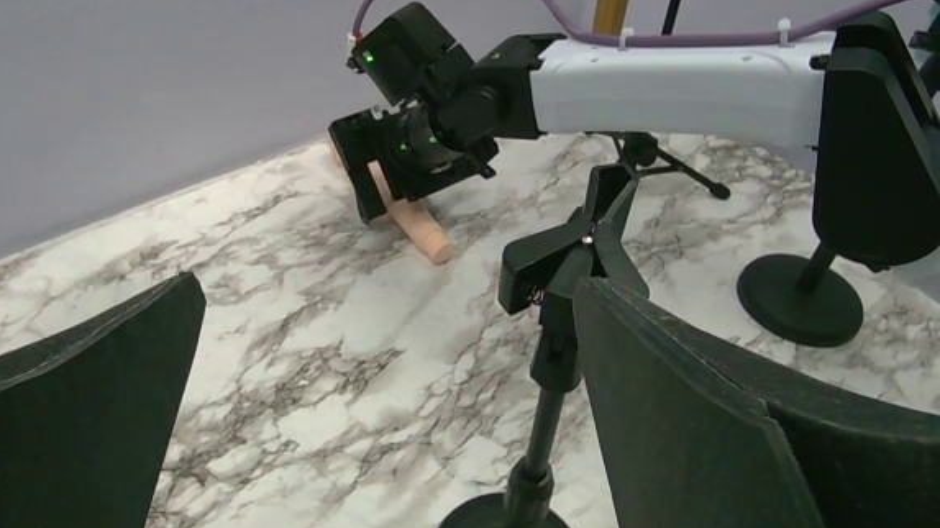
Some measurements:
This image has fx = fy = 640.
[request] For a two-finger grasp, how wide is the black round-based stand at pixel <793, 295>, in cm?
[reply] ~11.0 centimetres
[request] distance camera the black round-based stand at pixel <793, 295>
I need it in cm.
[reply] ~60.6 centimetres
